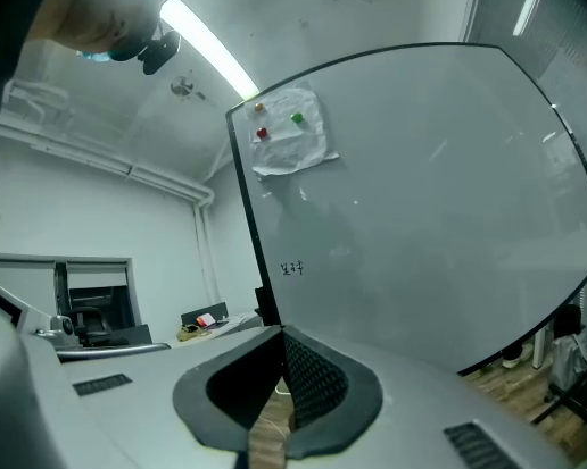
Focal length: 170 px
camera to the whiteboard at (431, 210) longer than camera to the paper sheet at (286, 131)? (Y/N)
N
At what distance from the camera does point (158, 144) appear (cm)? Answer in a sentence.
It's roughly 208.7 centimeters from the lens.
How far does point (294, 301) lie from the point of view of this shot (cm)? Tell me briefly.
Maybe 35.3 centimeters.
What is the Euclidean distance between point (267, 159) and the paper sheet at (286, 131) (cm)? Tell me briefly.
Just about 9.1 centimeters.
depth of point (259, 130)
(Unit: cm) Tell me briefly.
42.7 centimeters.
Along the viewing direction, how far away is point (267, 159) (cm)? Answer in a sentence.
It's about 41.6 centimeters away.
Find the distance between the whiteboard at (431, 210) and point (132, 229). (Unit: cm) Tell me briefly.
Just about 273.4 centimeters.
